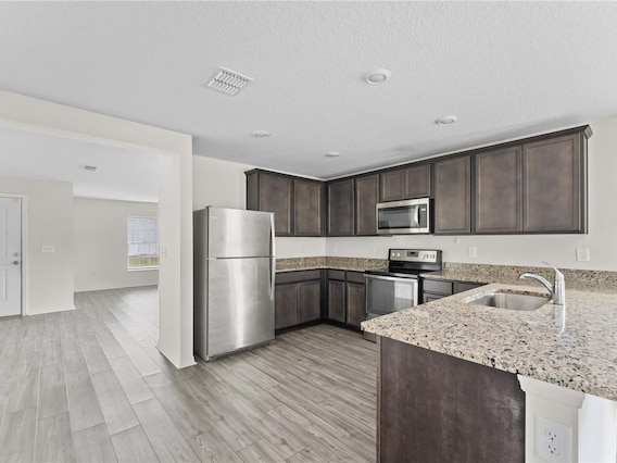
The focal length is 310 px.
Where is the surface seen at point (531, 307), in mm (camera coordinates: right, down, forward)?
(1566, 529, 2109)

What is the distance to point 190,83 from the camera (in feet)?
7.22

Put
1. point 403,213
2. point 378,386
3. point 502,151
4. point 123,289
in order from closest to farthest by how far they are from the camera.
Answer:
point 378,386 < point 502,151 < point 403,213 < point 123,289

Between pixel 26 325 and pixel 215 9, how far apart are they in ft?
18.5

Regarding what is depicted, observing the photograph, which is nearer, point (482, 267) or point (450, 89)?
point (450, 89)

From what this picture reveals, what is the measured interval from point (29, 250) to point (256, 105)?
551 centimetres

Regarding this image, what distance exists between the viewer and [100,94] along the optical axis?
2.38m

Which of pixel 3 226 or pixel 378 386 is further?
pixel 3 226

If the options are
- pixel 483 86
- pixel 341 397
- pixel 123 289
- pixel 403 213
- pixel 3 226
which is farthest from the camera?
pixel 123 289

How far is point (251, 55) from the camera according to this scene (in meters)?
1.86

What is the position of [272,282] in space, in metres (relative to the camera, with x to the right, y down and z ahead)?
(-0.45, 0.63, 3.90)

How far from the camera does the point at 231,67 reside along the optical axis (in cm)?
200

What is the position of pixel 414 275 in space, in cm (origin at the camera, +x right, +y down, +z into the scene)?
(124, 51, 358)

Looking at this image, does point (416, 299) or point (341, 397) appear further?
point (416, 299)

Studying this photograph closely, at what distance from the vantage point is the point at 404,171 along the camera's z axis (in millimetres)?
3995

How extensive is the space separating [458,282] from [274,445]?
7.51 ft

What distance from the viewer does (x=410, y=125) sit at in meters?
2.90

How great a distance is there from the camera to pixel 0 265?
5401mm

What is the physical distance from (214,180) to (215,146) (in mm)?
644

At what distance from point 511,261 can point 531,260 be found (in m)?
0.19

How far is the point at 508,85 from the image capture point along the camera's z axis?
83.4 inches

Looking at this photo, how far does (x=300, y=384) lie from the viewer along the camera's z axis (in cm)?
281

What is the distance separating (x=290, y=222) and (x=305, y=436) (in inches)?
117
